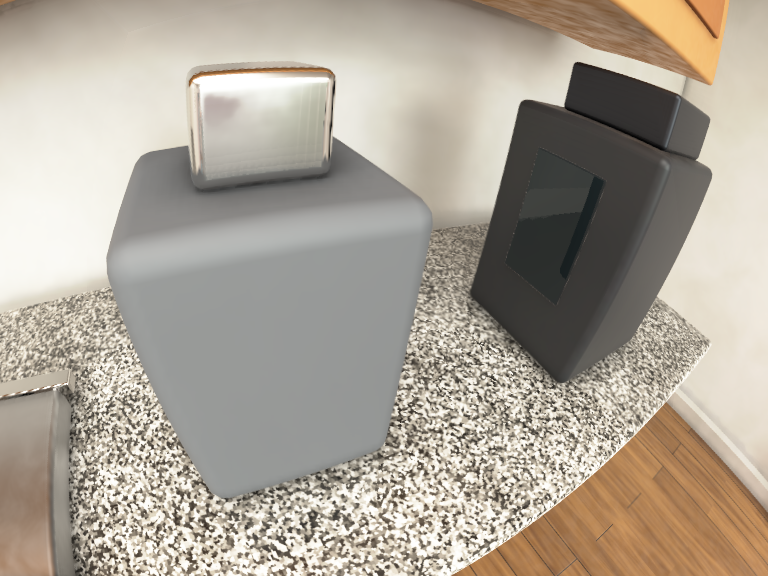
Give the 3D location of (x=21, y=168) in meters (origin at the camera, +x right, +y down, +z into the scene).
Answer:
(-0.710, -0.234, 0.471)

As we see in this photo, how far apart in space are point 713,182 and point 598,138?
171.6 centimetres

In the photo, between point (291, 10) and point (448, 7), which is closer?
point (291, 10)

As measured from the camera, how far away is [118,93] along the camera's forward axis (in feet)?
1.686

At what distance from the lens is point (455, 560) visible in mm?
326

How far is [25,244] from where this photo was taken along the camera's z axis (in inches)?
21.57

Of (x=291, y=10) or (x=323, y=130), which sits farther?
(x=291, y=10)

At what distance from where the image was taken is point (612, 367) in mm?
593

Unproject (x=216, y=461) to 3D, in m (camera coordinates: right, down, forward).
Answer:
(-0.151, 0.156, 0.293)

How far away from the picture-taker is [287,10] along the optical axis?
576 mm

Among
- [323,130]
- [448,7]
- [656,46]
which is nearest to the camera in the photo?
[323,130]

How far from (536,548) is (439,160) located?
53.04 inches

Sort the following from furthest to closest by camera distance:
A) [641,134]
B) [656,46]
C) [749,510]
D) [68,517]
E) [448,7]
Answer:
[749,510] → [448,7] → [656,46] → [641,134] → [68,517]

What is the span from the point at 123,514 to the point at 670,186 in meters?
0.744

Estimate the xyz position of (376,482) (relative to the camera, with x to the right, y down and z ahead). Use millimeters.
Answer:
(-9, 225, 399)

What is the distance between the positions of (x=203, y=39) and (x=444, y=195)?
29.13 inches

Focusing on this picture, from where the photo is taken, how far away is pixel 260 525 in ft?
1.100

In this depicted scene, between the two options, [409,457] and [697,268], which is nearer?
[409,457]

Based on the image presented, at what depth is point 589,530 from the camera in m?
1.109

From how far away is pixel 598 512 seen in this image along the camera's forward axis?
3.843 ft

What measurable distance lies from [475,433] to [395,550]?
19.3cm

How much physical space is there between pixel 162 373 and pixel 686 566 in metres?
1.918

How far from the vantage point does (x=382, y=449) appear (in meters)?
0.437
